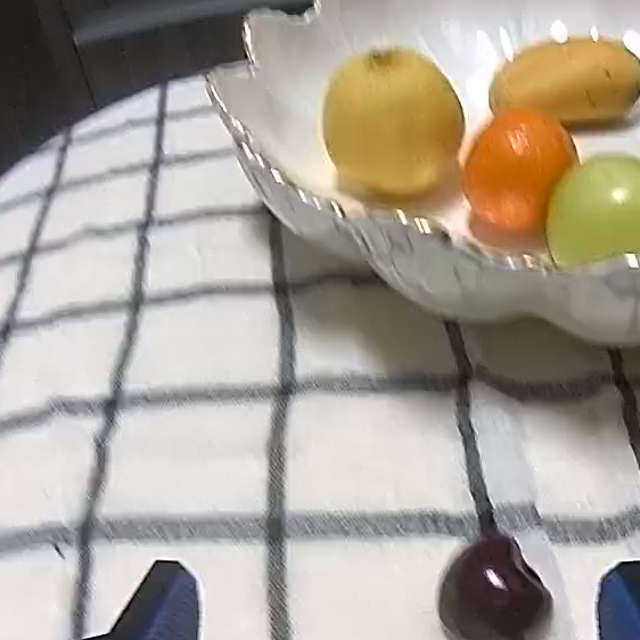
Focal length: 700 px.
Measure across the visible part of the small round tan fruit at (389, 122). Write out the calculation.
Actual size ~ 5.2 cm
Endpoints: (322, 122), (462, 122)
Apparent size = 462 - 322 = 140 px
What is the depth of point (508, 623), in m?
0.160
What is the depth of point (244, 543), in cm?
19.6
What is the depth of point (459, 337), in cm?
23.9
